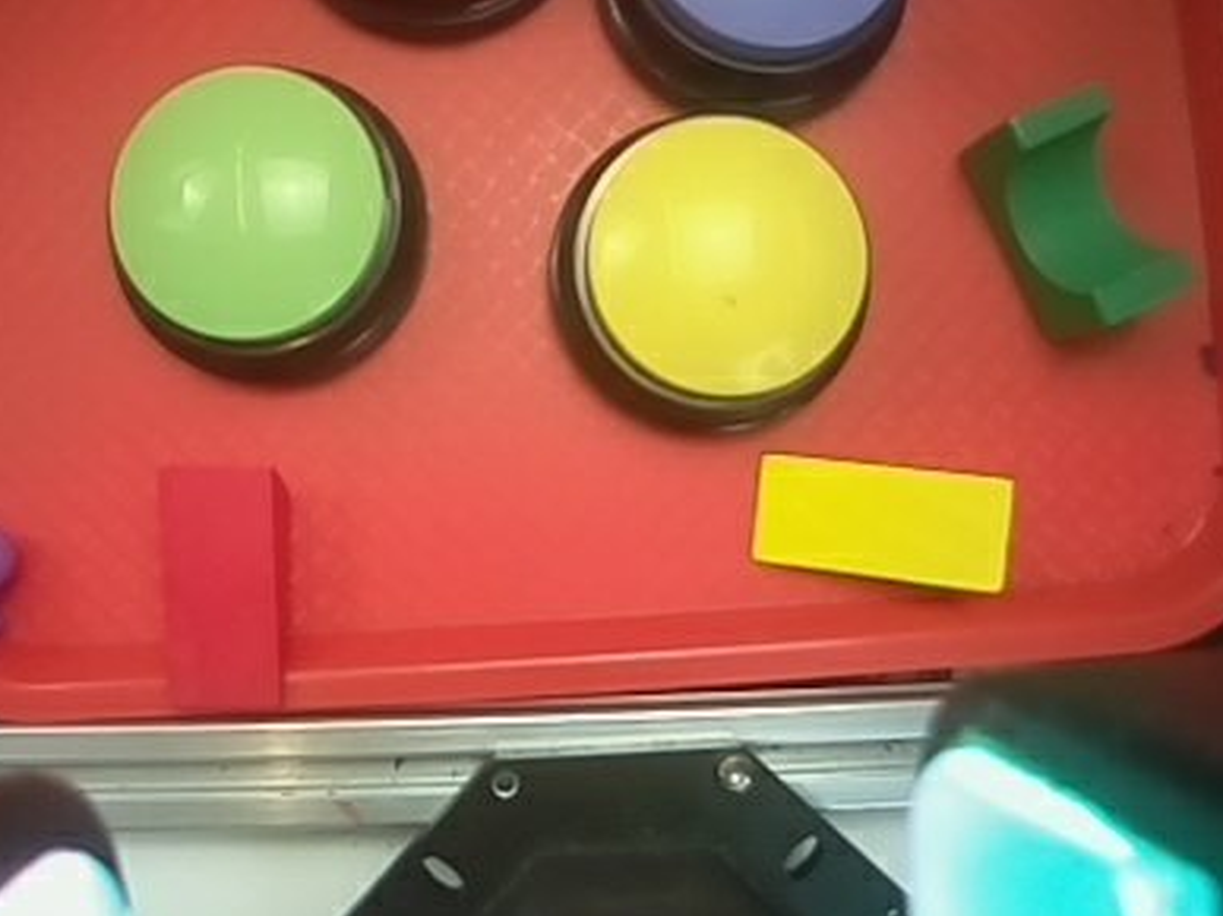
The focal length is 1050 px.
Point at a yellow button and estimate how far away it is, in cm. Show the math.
Position in the image: (718, 263)
Opposite edges: (579, 259), (867, 259)
Apparent size = 867 - 579 = 288 px
Actual size ≈ 7.4 cm
Depth = focal length · actual size / apparent size = 1050 · 7.4 / 288 = 27.0 cm
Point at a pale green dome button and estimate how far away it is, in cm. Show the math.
Position in the image: (254, 216)
Opposite edges: (112, 221), (421, 221)
Apparent size = 421 - 112 = 309 px
Actual size ≈ 8.0 cm
Depth = focal length · actual size / apparent size = 1050 · 8.0 / 309 = 27.2 cm
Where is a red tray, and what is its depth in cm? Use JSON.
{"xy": [526, 611], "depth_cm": 29.2}
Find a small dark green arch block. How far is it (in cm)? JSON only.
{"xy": [1076, 216], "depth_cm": 28.6}
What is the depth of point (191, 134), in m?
0.266
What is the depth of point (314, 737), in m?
0.287
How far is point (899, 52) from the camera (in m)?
0.298
